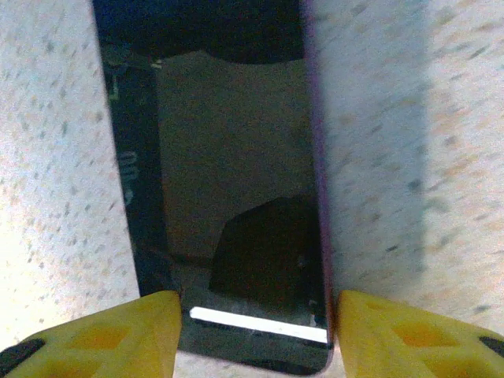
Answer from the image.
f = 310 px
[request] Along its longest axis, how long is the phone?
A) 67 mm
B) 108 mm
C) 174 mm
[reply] B
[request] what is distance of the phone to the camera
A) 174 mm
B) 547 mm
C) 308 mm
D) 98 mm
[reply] D
